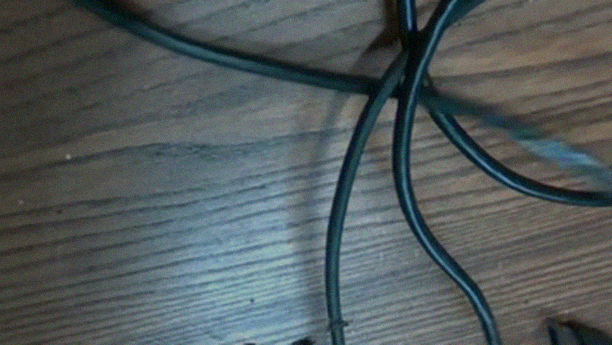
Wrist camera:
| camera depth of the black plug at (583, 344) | 22.8 cm |
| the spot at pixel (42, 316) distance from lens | 17.1 cm |
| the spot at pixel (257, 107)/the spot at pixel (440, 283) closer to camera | the spot at pixel (257, 107) |
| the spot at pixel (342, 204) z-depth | 17.1 cm |
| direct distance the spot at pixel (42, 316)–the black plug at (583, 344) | 20.3 cm |
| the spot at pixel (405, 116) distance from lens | 15.8 cm |
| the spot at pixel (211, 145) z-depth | 15.8 cm |
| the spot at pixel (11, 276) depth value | 16.2 cm |
